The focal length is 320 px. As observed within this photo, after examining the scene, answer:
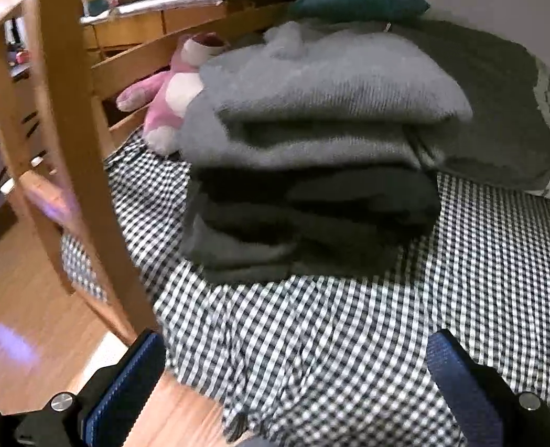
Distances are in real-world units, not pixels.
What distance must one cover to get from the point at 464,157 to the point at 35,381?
127.9 centimetres

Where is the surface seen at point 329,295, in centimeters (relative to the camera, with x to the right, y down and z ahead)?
(6.4, 8.5, 37.4)

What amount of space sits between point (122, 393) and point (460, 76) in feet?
2.89

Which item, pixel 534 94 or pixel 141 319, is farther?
pixel 534 94

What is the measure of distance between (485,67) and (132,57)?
91.2cm

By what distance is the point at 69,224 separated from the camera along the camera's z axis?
310mm

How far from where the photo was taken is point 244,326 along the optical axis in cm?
36.4

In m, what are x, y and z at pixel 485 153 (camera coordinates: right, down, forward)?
(0.406, -0.144, 0.525)

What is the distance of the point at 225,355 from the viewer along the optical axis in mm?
361

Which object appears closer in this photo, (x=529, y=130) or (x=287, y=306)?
(x=287, y=306)

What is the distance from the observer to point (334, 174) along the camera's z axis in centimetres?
27.1

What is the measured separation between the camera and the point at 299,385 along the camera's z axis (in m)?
0.33

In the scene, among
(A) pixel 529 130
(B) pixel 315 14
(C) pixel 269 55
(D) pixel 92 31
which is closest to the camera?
(C) pixel 269 55

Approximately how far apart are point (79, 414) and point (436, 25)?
1255 millimetres

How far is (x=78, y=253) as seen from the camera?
0.45m

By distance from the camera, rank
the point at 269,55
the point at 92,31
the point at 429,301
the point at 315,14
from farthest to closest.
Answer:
1. the point at 92,31
2. the point at 315,14
3. the point at 429,301
4. the point at 269,55

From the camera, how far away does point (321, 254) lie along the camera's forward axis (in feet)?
1.23

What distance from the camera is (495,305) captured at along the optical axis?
0.35m

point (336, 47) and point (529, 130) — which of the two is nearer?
point (336, 47)

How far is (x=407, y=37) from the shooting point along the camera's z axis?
75.2 cm

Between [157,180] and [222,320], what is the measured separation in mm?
298

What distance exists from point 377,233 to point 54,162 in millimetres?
303

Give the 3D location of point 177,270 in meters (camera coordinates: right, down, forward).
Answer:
(-0.129, 0.060, 0.410)
